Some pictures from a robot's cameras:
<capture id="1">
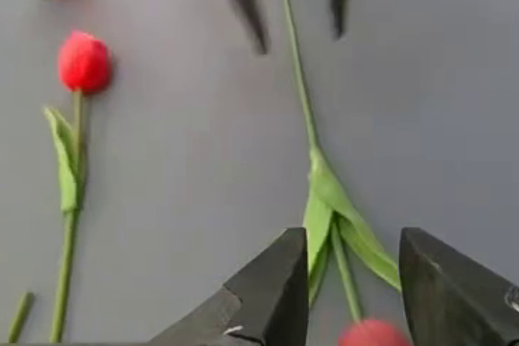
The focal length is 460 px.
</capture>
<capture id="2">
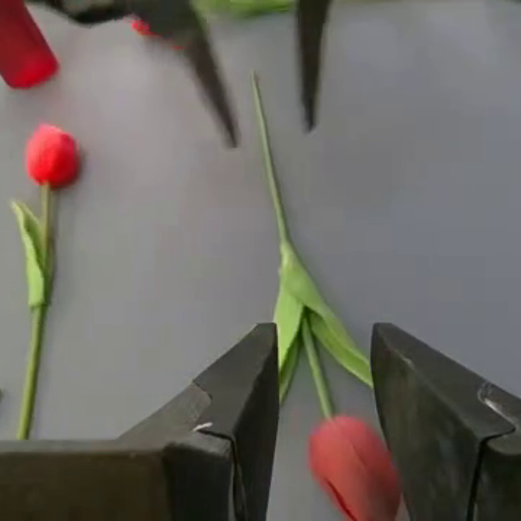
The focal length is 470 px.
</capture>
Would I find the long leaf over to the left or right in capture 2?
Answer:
left
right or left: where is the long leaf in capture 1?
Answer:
left
